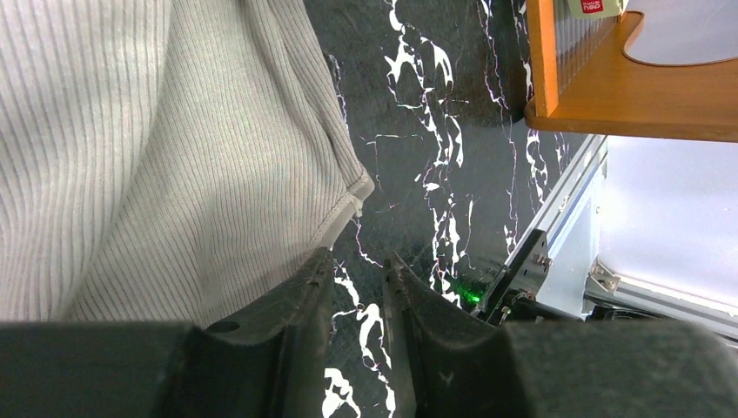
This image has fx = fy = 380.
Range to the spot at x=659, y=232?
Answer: Approx. 504 mm
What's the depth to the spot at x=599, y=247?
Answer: Approx. 584 mm
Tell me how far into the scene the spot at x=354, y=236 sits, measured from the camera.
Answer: Approx. 191 mm
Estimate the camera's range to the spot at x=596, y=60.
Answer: Approx. 313 mm
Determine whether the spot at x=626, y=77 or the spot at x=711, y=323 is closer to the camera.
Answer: The spot at x=626, y=77
